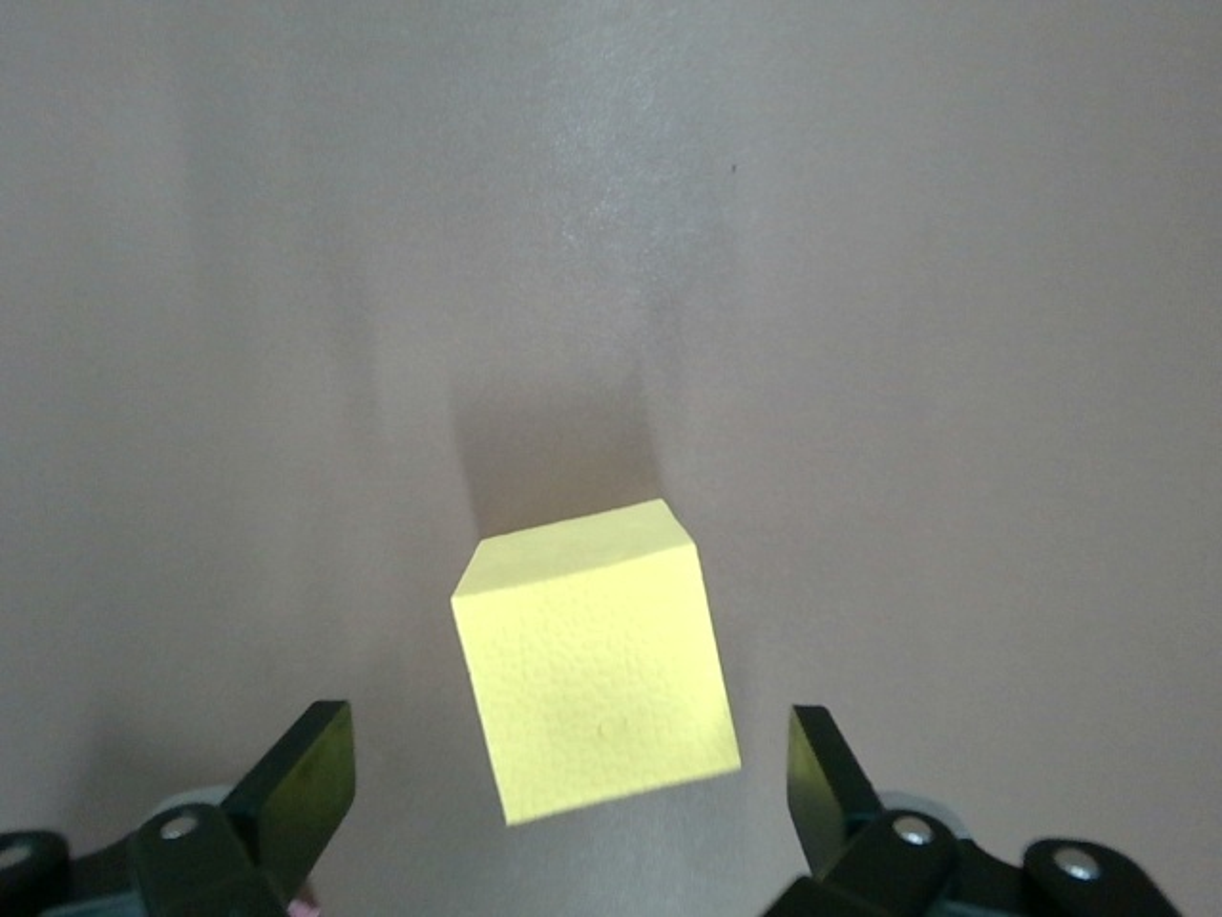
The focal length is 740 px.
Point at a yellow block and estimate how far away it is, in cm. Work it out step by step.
Pixel: (579, 612)
Endpoints: (474, 687), (711, 630)
Apparent size = √((711 − 474)² + (687 − 630)²) = 244 px
Real size ≈ 5.9 cm
Distance = focal length × real size ÷ apparent size = 740 × 5.9 ÷ 244 = 17.9 cm
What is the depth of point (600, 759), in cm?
18.3
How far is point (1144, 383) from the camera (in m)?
0.247
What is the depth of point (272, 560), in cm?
23.3
